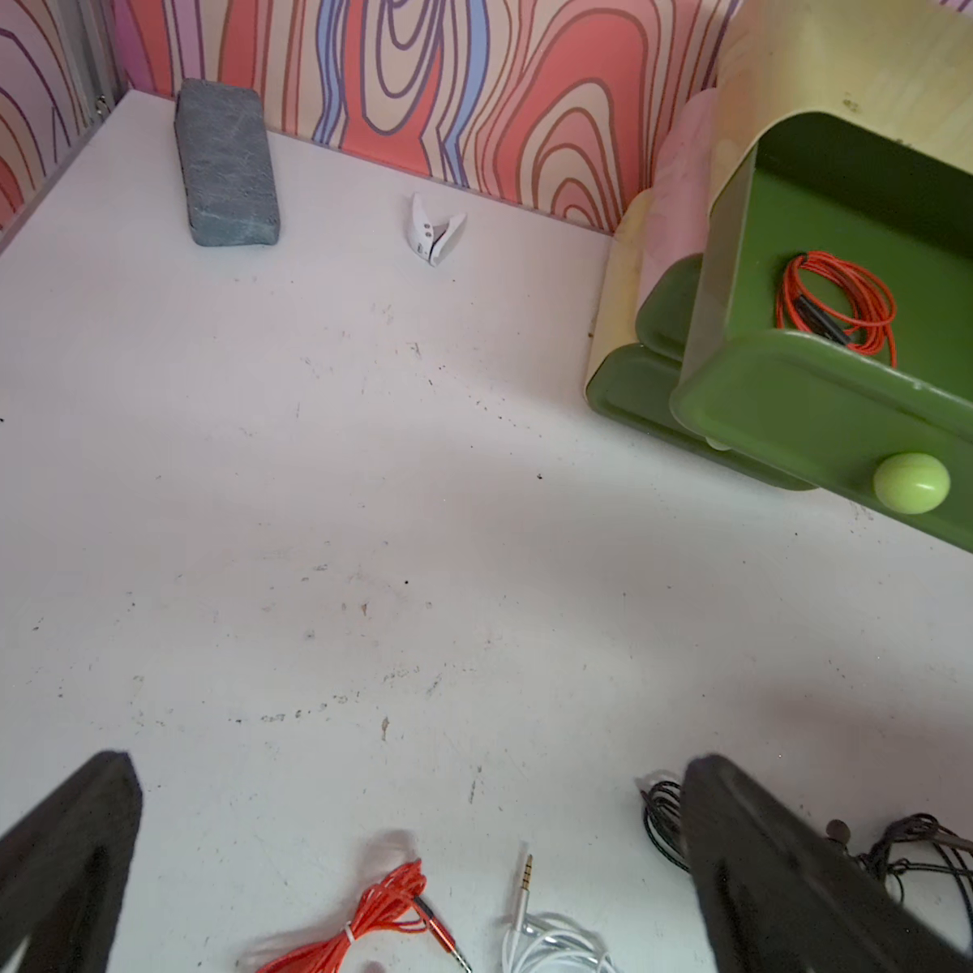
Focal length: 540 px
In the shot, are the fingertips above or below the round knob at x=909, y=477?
below
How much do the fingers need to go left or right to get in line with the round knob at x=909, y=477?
197 mm to the right
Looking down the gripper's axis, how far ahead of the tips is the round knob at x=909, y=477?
133 mm
